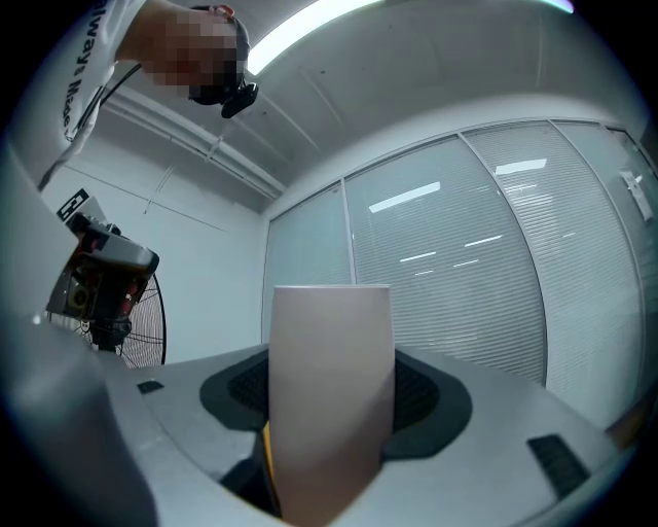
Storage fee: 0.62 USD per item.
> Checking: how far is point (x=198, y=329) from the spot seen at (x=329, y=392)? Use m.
1.74 m.
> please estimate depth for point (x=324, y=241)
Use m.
1.32 m.
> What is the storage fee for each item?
The storage fee is 0.62 USD per item.
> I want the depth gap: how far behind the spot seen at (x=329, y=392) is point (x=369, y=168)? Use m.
1.18 m.
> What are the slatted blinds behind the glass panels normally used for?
They are normally used to block light and give privacy.
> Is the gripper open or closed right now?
The gripper looks open, with its dark jaws spread to either side of the pale object.
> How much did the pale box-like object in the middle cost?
Can't tell from the photo.
